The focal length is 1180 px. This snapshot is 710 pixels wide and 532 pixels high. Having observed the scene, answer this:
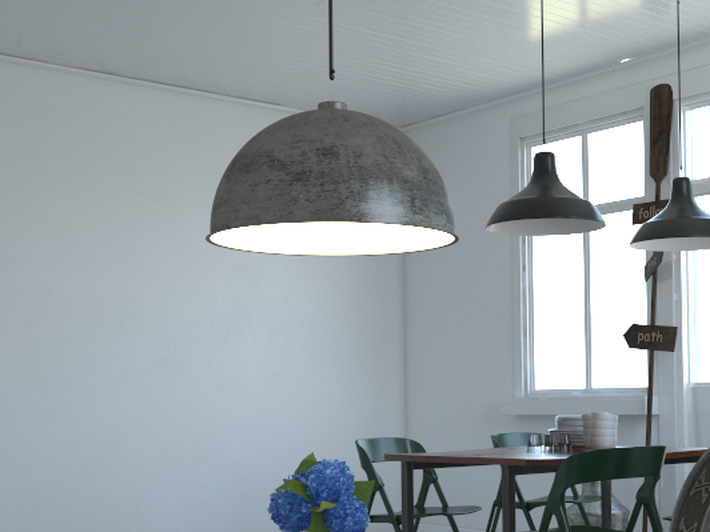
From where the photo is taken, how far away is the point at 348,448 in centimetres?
1011

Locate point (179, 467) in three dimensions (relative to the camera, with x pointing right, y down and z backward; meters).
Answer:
(-1.35, 1.55, -9.16)

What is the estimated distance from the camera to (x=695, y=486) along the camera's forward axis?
4.97 meters

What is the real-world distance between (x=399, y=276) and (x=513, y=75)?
2335mm

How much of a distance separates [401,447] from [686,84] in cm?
331

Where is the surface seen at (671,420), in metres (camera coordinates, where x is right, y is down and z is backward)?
(2.22, 1.08, -8.08)

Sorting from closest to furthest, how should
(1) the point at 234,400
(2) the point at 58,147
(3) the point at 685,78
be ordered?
(3) the point at 685,78 → (2) the point at 58,147 → (1) the point at 234,400

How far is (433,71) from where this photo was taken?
29.5 ft

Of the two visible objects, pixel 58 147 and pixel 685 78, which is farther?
pixel 58 147

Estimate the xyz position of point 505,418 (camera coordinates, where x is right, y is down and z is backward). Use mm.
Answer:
(1214, 1229, -9469)

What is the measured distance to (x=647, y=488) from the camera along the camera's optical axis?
534cm

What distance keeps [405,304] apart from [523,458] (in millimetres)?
5105

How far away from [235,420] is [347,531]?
22.7 ft

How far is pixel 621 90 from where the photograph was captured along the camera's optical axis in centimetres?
870

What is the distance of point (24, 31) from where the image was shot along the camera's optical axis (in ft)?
26.8

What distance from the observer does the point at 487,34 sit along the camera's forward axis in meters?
8.08

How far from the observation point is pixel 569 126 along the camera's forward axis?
30.0 ft

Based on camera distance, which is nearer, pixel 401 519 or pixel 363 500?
pixel 363 500

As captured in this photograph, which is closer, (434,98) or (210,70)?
(210,70)

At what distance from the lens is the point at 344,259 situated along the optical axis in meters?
10.3

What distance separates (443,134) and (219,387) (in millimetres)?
2925

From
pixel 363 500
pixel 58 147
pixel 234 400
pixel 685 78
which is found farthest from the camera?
pixel 234 400

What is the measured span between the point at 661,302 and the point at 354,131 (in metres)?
5.98
